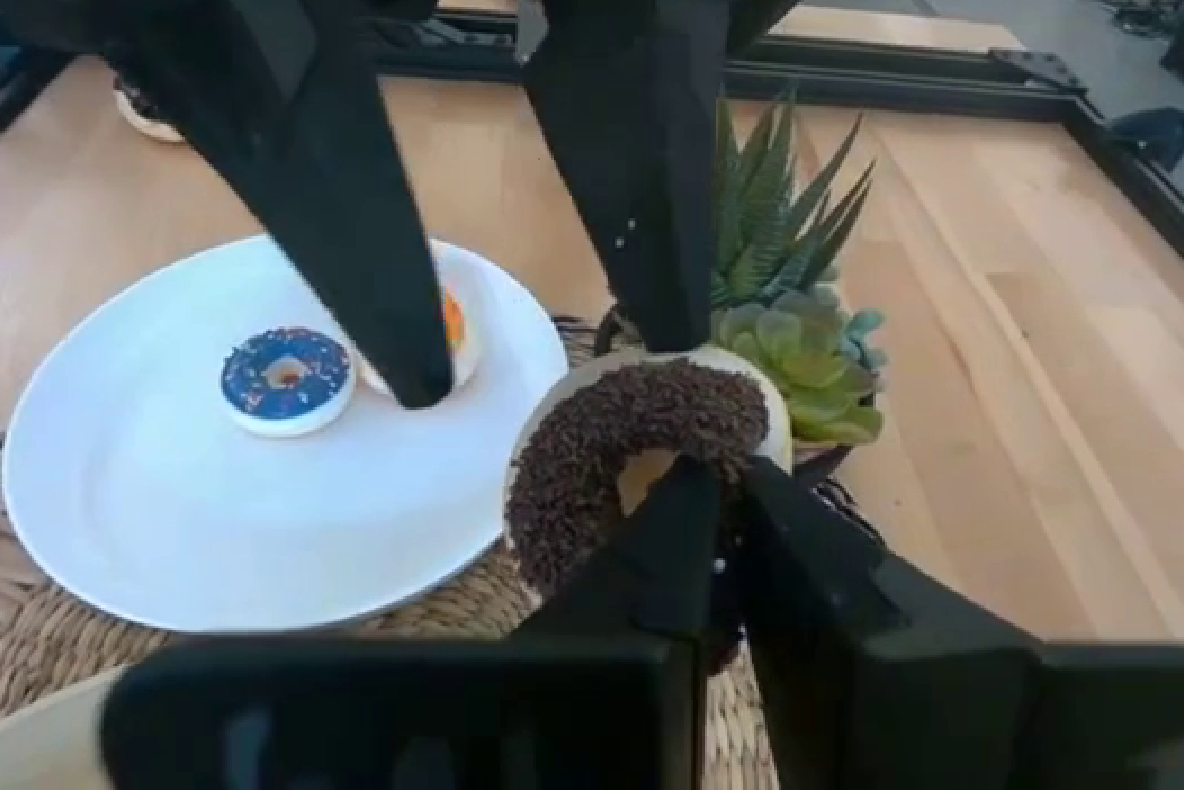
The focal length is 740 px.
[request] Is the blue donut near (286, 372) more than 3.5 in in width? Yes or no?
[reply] no
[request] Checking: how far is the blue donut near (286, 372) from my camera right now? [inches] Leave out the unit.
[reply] 11.4
